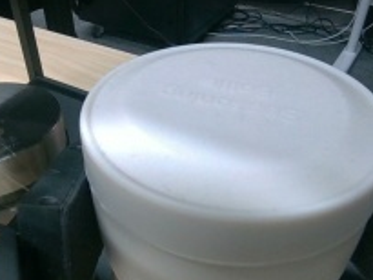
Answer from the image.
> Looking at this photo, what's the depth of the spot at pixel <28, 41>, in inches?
13.9 inches
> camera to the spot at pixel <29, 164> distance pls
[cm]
14.6 centimeters
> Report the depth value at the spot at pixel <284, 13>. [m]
2.227 meters
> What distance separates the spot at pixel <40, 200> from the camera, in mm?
69 millimeters
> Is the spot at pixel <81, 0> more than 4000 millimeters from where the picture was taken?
no
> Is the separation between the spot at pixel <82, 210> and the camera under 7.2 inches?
yes
